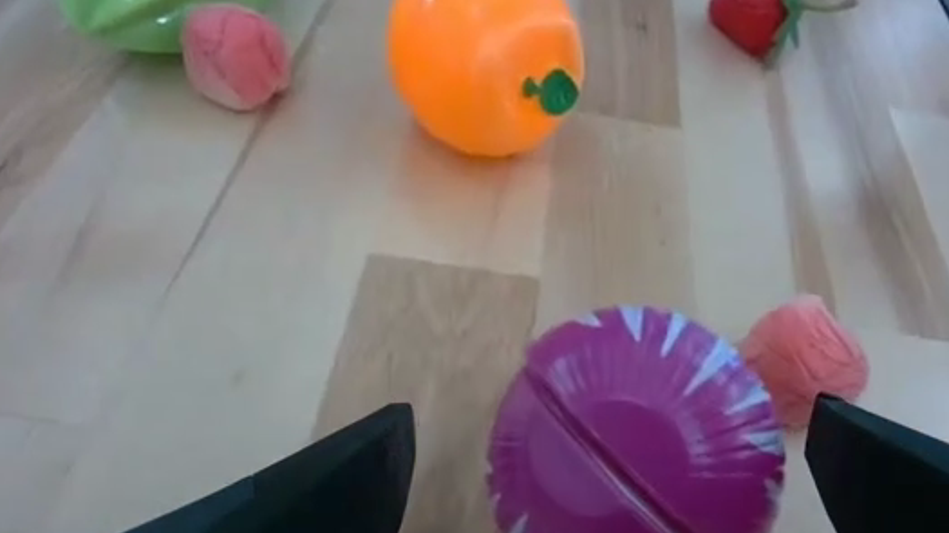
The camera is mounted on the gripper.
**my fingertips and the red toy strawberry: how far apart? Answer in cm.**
19.3 cm

